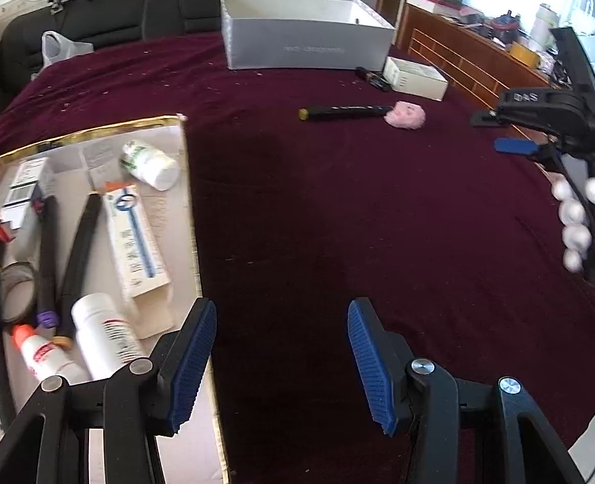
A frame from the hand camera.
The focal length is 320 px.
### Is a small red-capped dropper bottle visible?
yes

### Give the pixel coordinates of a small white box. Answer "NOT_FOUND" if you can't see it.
x=416, y=78

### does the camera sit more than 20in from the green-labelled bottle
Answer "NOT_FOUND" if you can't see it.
no

